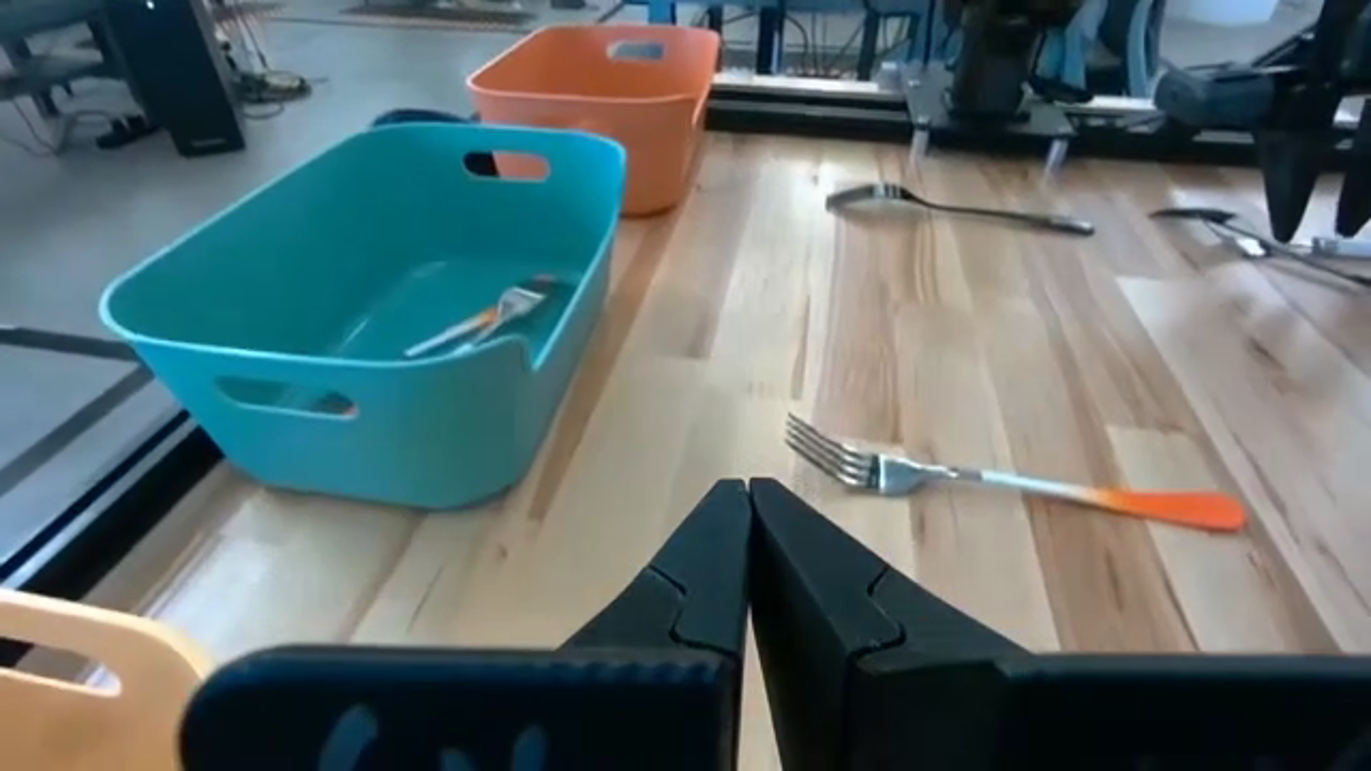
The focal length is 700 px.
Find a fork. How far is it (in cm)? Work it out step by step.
Position in the image: (879, 472)
Opposite edges: (789, 445), (1238, 528)
Size in pixels = √((1238 - 789)² + (528 - 445)²) = 457 px
Real size ≈ 17.0 cm
Depth = focal length · real size / size in pixels = 700 · 17.0 / 457 = 26.0 cm
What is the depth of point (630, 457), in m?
0.285
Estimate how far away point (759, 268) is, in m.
0.411
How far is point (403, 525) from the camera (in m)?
0.254
